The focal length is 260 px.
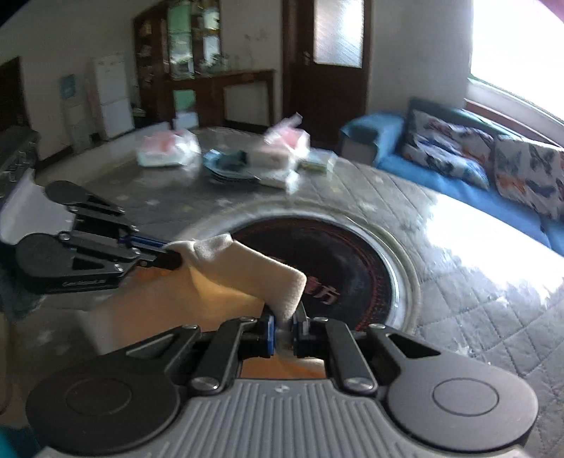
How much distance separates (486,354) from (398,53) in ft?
6.88

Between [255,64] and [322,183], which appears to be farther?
[255,64]

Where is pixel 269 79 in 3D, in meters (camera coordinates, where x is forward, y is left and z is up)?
(2.183, 0.118, 1.608)

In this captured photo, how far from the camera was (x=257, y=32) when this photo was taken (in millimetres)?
1959

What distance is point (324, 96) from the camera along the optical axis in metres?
2.18

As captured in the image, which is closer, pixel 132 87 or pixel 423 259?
pixel 423 259

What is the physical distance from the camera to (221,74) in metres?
1.84

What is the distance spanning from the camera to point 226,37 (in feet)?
7.07

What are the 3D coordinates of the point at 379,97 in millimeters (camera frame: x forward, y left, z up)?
(1733, -772, 1163)

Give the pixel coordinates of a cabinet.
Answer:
(195, 69)

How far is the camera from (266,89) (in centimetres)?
225.6

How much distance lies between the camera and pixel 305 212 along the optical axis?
15.45 inches

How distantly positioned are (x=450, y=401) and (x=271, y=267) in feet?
0.36

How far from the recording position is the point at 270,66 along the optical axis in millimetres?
2129

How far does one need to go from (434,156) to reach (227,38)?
2431mm

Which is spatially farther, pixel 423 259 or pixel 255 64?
pixel 255 64

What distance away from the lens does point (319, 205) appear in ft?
1.34

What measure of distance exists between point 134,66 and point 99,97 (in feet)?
3.42
